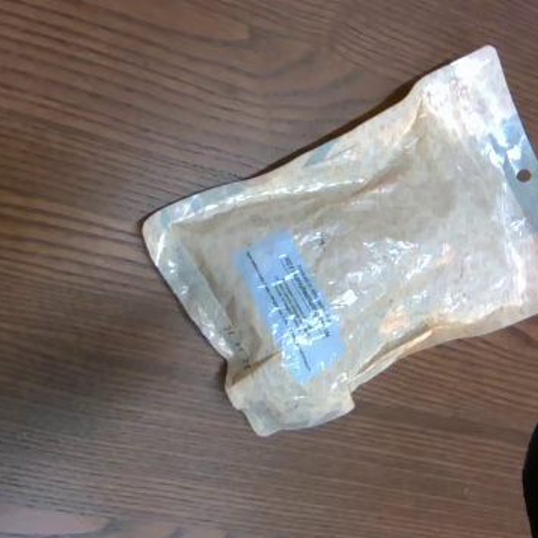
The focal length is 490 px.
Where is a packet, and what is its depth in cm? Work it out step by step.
Position in the image: (360, 256)
Opposite edges: (319, 146), (421, 348)
Size in pixels = sqrt((421 - 319)^2 + (348 - 146)^2) = 226 px
Real size: about 13.2 cm
Distance from the camera = focal length * real size / size in pixels = 490 * 13.2 / 226 = 28.6 cm
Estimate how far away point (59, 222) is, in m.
0.26
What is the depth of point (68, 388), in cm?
26.2
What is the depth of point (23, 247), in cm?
25.2
